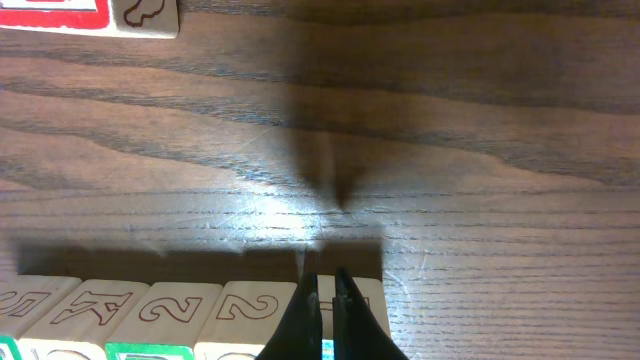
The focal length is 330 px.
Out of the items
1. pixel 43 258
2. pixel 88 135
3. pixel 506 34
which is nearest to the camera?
pixel 506 34

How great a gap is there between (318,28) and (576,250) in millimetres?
114

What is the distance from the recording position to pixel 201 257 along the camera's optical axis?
126 mm

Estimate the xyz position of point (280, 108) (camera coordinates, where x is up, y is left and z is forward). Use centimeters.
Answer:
(2.2, 1.2, 10.3)

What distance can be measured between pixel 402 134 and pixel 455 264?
0.173 ft

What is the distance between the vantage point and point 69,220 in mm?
125

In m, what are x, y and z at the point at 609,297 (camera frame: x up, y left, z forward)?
(-0.043, -0.106, 0.117)

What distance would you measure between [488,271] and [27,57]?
0.17 m

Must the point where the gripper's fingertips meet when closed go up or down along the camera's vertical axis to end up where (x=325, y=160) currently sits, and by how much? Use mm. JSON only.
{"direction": "up", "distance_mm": 41}

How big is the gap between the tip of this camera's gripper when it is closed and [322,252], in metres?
0.03

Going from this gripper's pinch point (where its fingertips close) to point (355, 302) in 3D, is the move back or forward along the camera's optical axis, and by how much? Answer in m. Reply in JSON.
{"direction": "back", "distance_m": 0.023}

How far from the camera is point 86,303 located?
12.1 centimetres

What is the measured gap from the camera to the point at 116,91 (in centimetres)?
10.6

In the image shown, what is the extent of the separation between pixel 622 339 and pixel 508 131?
0.317 ft

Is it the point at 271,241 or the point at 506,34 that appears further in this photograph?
the point at 271,241

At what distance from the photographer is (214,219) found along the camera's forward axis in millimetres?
119

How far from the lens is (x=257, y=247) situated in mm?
122

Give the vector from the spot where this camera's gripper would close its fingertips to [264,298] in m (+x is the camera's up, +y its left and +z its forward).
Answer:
(-0.009, 0.019, 0.024)

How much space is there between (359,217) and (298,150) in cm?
3.2

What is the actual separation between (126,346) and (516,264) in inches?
5.36

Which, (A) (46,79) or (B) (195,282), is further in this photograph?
(B) (195,282)

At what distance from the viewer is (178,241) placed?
0.407 feet

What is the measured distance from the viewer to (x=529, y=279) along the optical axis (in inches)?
4.59

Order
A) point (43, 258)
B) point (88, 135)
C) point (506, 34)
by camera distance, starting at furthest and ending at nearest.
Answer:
point (43, 258) → point (88, 135) → point (506, 34)

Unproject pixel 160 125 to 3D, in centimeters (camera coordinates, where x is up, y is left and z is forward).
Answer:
(1.8, 5.3, 10.9)

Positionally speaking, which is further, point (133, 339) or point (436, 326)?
point (436, 326)

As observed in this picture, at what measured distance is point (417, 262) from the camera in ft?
0.39
